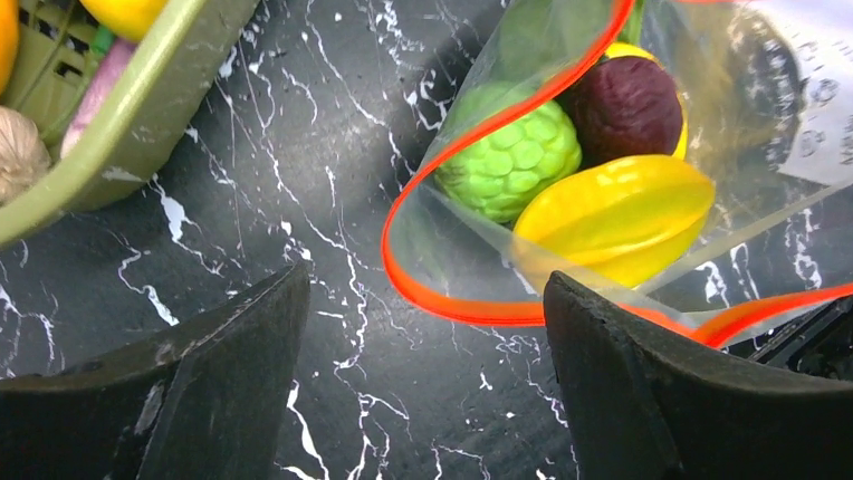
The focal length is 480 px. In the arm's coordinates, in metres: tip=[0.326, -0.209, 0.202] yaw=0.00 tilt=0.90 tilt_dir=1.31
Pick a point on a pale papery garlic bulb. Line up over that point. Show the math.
Pale papery garlic bulb: at (6, 151)
Spot straight below the gripper: (342, 240)
Error right in the image: about -0.165 m
Error up in the image: about 0.048 m
Image right, in the arm's axes = (cos(yaw), sin(yaw)) = (cos(0.00), sin(0.00)) = (1.000, 0.000)
Image up, in the arm's axes = (-sin(yaw), cos(yaw)) = (0.000, 1.000)
Move = error right * image right + error up * image up = -0.165 * (1.000, 0.000) + 0.048 * (0.000, 1.000) = (-0.165, 0.048) m
Goal = tip + move = (0.326, -0.209) + (-0.165, 0.048) = (0.161, -0.161) m
Length of the move = sqrt((-0.165)^2 + 0.048^2) = 0.172 m
Lined up before the move (within 0.02 m)? 0.172 >= 0.02, so no
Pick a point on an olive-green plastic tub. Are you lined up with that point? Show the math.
Olive-green plastic tub: at (176, 49)
Spot straight below the gripper: (342, 240)
Error right in the image: about -0.074 m
Error up in the image: about 0.072 m
Image right, in the arm's axes = (cos(yaw), sin(yaw)) = (cos(0.00), sin(0.00)) = (1.000, 0.000)
Image up, in the arm's axes = (-sin(yaw), cos(yaw)) = (0.000, 1.000)
Move = error right * image right + error up * image up = -0.074 * (1.000, 0.000) + 0.072 * (0.000, 1.000) = (-0.074, 0.072) m
Goal = tip + move = (0.326, -0.209) + (-0.074, 0.072) = (0.252, -0.137) m
Length of the move = sqrt((-0.074)^2 + 0.072^2) = 0.103 m
Lined up (within 0.02 m)? 0.103 >= 0.02, so no
